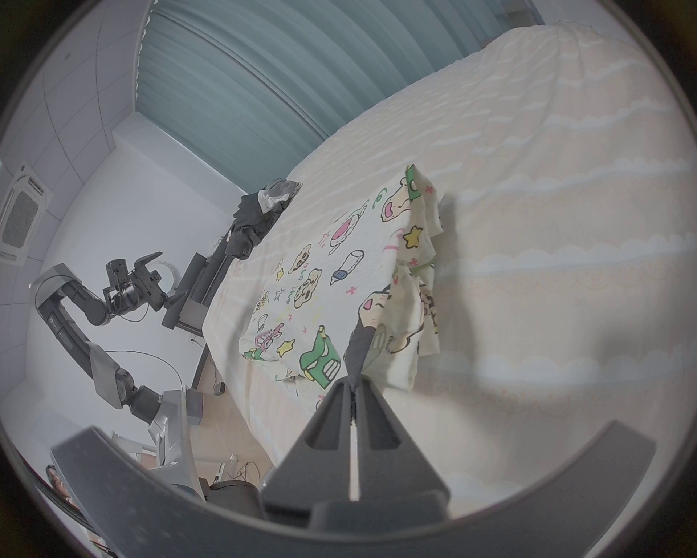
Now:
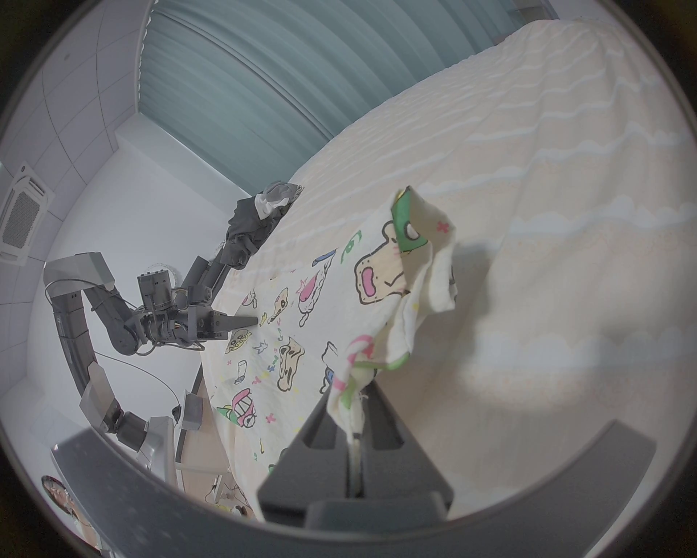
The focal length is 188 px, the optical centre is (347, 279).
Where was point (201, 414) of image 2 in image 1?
[201, 409]
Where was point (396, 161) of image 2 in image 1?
[381, 162]
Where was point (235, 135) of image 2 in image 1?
[232, 134]
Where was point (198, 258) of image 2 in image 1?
[196, 255]
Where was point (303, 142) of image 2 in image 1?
[299, 141]
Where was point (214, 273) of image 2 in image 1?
[213, 268]
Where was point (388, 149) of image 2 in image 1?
[376, 151]
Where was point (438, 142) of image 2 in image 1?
[412, 146]
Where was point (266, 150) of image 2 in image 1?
[263, 149]
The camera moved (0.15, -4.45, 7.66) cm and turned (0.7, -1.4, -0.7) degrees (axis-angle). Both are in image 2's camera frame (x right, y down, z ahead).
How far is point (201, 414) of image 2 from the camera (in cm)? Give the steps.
Match in image 1: (201, 409)
Lens distortion: too large to triangulate
Depth by eye: about 153.8 cm
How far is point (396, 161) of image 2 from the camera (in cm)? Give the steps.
Match in image 1: (381, 162)
Lens distortion: too large to triangulate
Depth by eye: about 27.0 cm
